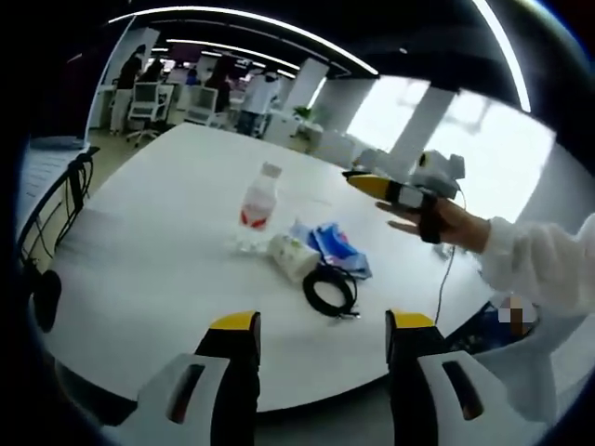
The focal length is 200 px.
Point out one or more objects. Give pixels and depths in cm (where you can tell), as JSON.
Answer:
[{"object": "white table", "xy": [139, 279]}, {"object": "red label", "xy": [255, 204], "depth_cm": 30.4}]

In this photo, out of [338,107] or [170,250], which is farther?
[338,107]

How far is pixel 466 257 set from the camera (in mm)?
1223

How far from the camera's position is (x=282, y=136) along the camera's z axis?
9.727ft

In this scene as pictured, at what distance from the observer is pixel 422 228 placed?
0.29 m

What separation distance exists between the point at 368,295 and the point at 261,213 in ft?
0.96

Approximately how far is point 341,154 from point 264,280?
7.181ft

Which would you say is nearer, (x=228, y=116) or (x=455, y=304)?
(x=455, y=304)

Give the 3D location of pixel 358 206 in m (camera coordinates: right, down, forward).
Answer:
(0.185, -0.098, 0.846)

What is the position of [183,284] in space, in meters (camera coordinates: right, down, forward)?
(-0.203, 0.085, 0.245)

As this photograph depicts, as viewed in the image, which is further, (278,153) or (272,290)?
(278,153)

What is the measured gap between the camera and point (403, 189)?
0.760 ft

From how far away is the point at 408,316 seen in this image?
0.296 ft

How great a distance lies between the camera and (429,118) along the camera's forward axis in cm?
238.7

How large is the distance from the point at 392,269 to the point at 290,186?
44.4 centimetres

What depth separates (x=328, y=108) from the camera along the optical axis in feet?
15.86

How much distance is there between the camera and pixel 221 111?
6.931 ft

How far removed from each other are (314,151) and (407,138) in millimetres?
1773
